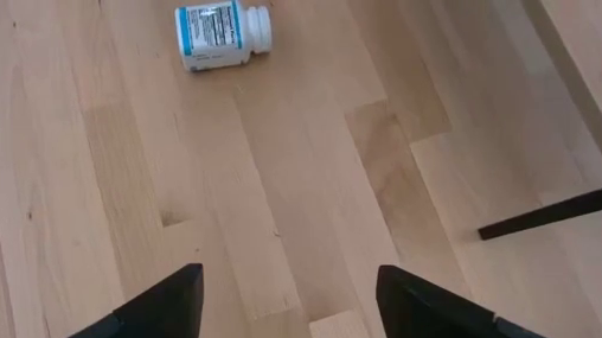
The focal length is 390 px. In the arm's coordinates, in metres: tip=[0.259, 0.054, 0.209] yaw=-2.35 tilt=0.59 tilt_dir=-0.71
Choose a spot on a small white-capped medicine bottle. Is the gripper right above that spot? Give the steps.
Small white-capped medicine bottle: at (224, 30)
Where the gripper would land: (280, 296)
Offset right in the image: about -0.047 m
Offset up in the image: about 0.227 m
Image right, in the arm's axes = (cos(yaw), sin(yaw)) = (cos(-2.35), sin(-2.35)) = (-0.703, -0.711)
Image up, in the arm's axes = (-sin(yaw), cos(yaw)) = (0.711, -0.703)
Move = offset right * image right + offset up * image up = -0.047 * (-0.703, -0.711) + 0.227 * (0.711, -0.703) = (0.194, -0.126) m
New position = tip + move = (0.259, 0.054) + (0.194, -0.126) = (0.453, -0.072) m
Length of the move = sqrt(0.194^2 + (-0.126)^2) = 0.231 m
Lined up (within 0.02 m)? 0.231 >= 0.02, so no
